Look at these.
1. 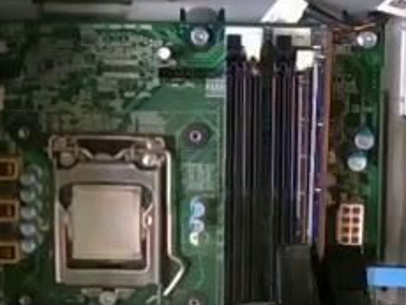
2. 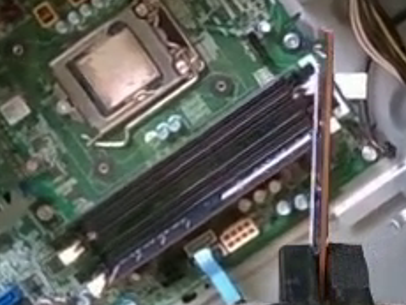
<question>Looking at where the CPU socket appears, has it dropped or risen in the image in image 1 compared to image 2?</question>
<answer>dropped</answer>
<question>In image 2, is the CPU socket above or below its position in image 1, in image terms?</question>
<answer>above</answer>
